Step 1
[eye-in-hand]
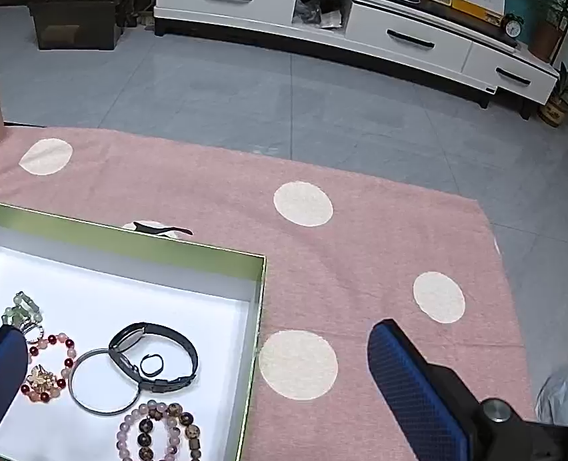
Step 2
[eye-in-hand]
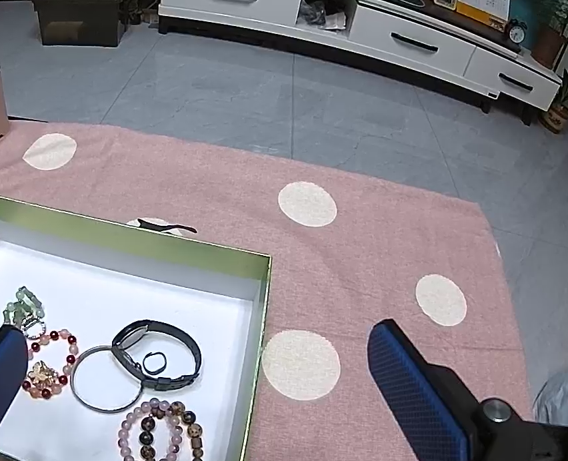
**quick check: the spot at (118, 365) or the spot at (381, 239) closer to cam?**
the spot at (118, 365)

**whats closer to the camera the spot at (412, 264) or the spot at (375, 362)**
the spot at (375, 362)

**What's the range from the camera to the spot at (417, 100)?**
176 cm

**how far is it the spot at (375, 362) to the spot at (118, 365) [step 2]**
27 cm

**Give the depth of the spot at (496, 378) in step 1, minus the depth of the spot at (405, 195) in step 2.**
-15 cm

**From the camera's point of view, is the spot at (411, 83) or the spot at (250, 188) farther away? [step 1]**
the spot at (411, 83)

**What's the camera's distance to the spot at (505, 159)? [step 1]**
162 cm

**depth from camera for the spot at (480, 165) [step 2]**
155 cm

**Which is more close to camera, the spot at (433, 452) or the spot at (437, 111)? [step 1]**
the spot at (433, 452)

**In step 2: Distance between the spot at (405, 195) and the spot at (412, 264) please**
11 cm

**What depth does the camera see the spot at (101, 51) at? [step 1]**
149 cm

